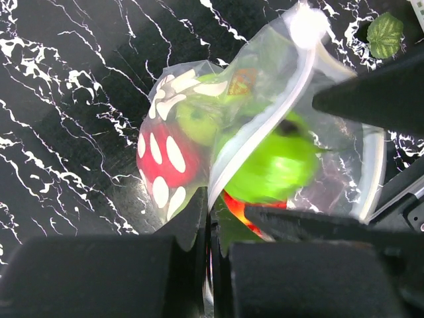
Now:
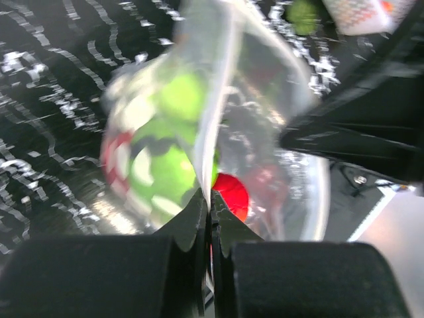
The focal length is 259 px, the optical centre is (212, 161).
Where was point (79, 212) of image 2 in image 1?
[122, 226]
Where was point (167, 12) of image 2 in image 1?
[230, 29]
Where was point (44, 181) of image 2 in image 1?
[91, 195]
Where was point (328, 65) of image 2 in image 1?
hidden
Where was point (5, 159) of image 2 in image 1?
[60, 171]
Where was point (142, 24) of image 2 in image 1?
[202, 42]
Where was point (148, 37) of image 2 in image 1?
[206, 56]
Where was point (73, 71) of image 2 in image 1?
[128, 89]
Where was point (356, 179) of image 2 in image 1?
[420, 225]
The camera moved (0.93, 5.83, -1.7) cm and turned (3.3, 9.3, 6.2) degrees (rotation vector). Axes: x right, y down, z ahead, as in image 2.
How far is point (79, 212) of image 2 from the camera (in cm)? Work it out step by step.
Match in image 1: (122, 226)
Lens distortion: small
Without the rotation = (122, 226) rotated by (-3.3, -9.3, -6.2) degrees = (79, 260)
Shift in y = 260 - 212 = 48 px
Pixels from centre = 260 - 161 = 99 px
Depth = (focal length * move down - pixels from centre * move ahead) / shift = (259 * 5.83 - 99 * (-1.7)) / 48 = (1509.97 - (-168.3)) / 48 = 1678.27 / 48 = 35.0 cm
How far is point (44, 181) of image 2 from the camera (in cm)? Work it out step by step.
Match in image 1: (91, 195)
Lens distortion: small
Without the rotation = (91, 195) rotated by (-3.3, -9.3, -6.2) degrees = (39, 231)
Shift in y = 231 - 181 = 50 px
Pixels from centre = 231 - 161 = 70 px
Depth = (focal length * move down - pixels from centre * move ahead) / shift = (259 * 5.83 - 70 * (-1.7)) / 50 = (1509.97 - (-119)) / 50 = 1628.97 / 50 = 32.6 cm
